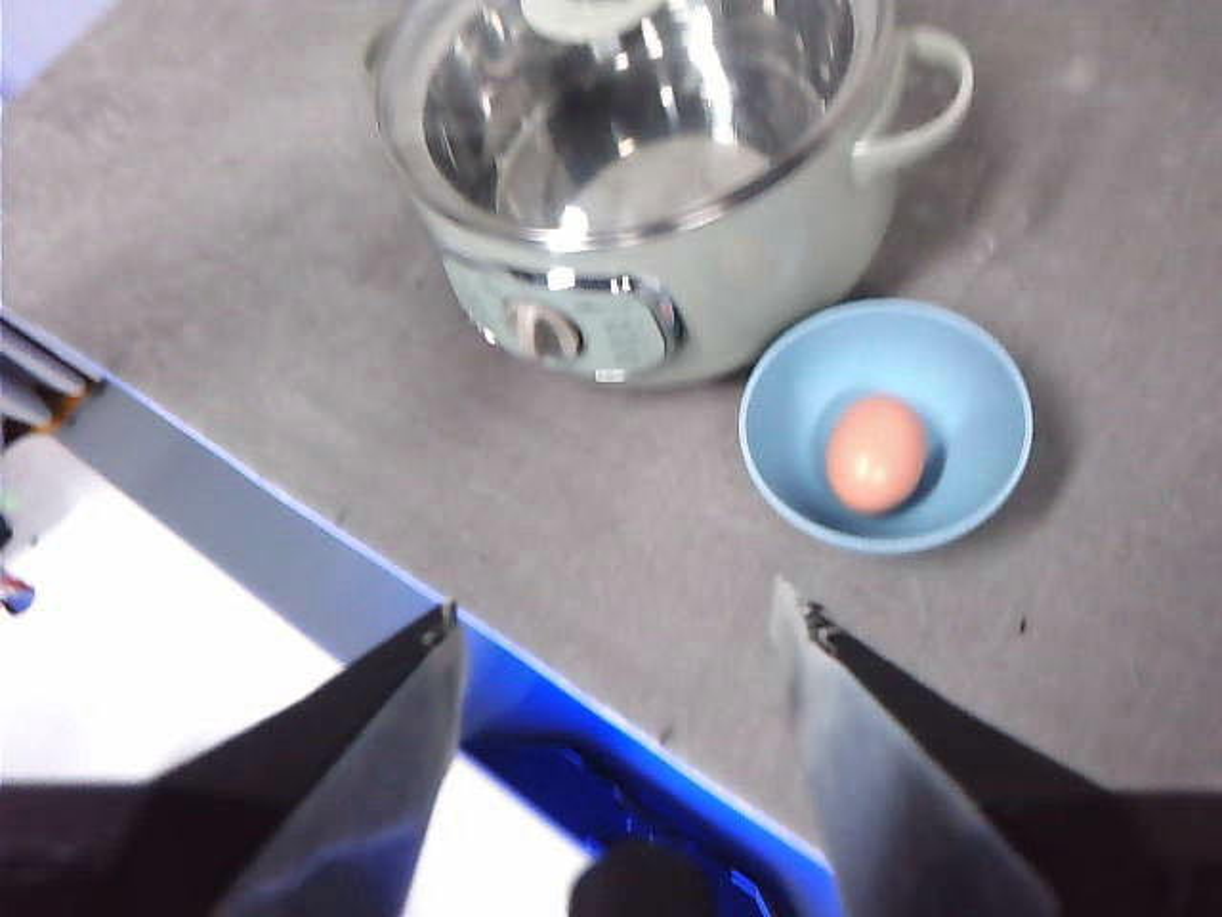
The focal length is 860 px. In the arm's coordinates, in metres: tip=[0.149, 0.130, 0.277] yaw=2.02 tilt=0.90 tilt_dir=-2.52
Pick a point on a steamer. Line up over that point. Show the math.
Steamer: pixel (764, 247)
Where the gripper would land: (745, 823)
Offset right in the picture ≈ 0.028 m
Offset up in the picture ≈ 0.212 m
Picture right, in the arm's axes = (cos(yaw), sin(yaw)) = (cos(2.02), sin(2.02)) = (-0.434, 0.901)
Picture up, in the arm's axes = (-sin(yaw), cos(yaw)) = (-0.901, -0.434)
Move = offset right × picture right + offset up × picture up = 0.028 × (-0.434, 0.901) + 0.212 × (-0.901, -0.434) = (-0.203, -0.067) m
Target = tip + move = (0.149, 0.130) + (-0.203, -0.067) = (-0.054, 0.063) m
Distance to move = √((-0.203)² + (-0.067)²) = 0.214 m
Lined up already (within 0.02 m)? 0.214 ≥ 0.02, so no
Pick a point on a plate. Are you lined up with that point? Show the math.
Plate: pixel (963, 362)
Where the gripper would land: (745, 823)
Offset right in the picture ≈ 0.112 m
Offset up in the picture ≈ 0.186 m
Picture right, in the arm's axes = (cos(yaw), sin(yaw)) = (cos(2.02), sin(2.02)) = (-0.434, 0.901)
Picture up, in the arm's axes = (-sin(yaw), cos(yaw)) = (-0.901, -0.434)
Move = offset right × picture right + offset up × picture up = 0.112 × (-0.434, 0.901) + 0.186 × (-0.901, -0.434) = (-0.216, 0.020) m
Target = tip + move = (0.149, 0.130) + (-0.216, 0.020) = (-0.067, 0.150) m
Distance to move = √((-0.216)² + 0.020²) = 0.217 m
Lined up (within 0.02 m)? 0.217 ≥ 0.02, so no
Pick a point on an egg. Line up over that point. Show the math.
Egg: pixel (879, 449)
Where the gripper would land: (745, 823)
Offset right in the picture ≈ 0.071 m
Offset up in the picture ≈ 0.147 m
Picture right, in the arm's axes = (cos(yaw), sin(yaw)) = (cos(2.02), sin(2.02)) = (-0.434, 0.901)
Picture up, in the arm's axes = (-sin(yaw), cos(yaw)) = (-0.901, -0.434)
Move = offset right × picture right + offset up × picture up = 0.071 × (-0.434, 0.901) + 0.147 × (-0.901, -0.434) = (-0.163, 0.000) m
Target = tip + move = (0.149, 0.130) + (-0.163, 0.000) = (-0.014, 0.130) m
Distance to move = √((-0.163)² + 0.000²) = 0.163 m
Lined up already (within 0.02 m)? 0.163 ≥ 0.02, so no
